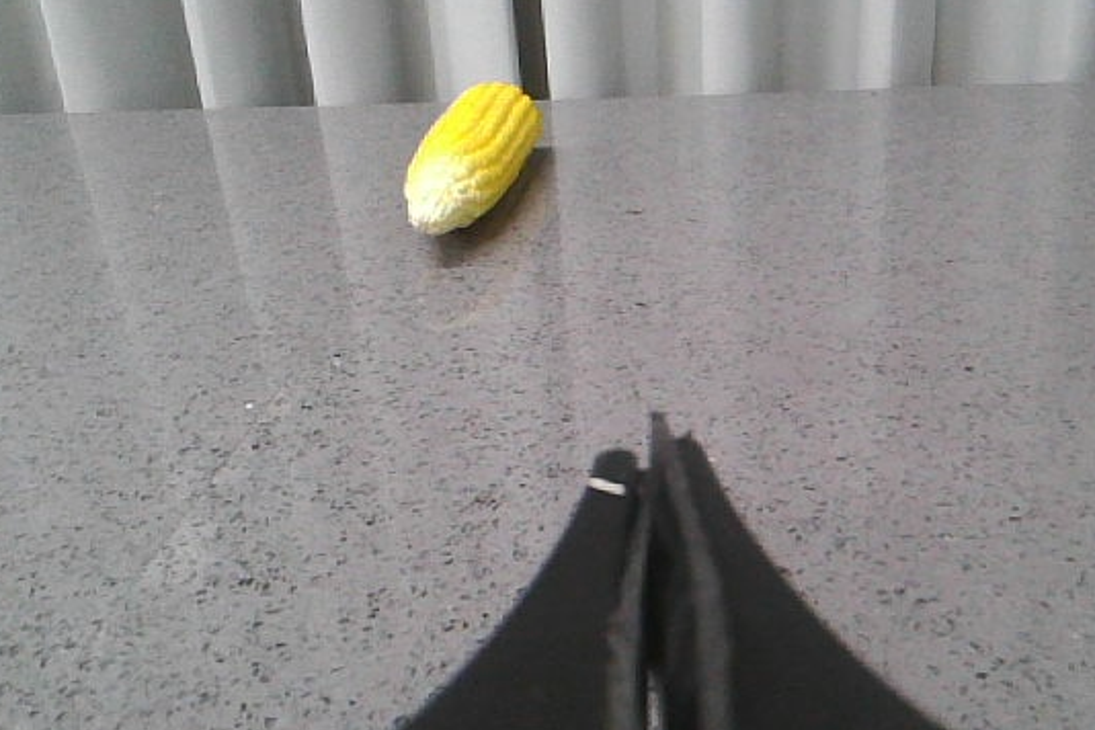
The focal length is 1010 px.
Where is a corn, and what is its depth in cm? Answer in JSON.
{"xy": [470, 156], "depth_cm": 47.4}
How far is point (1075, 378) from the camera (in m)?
0.335
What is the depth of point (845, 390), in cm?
33.3
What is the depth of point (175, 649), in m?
0.238
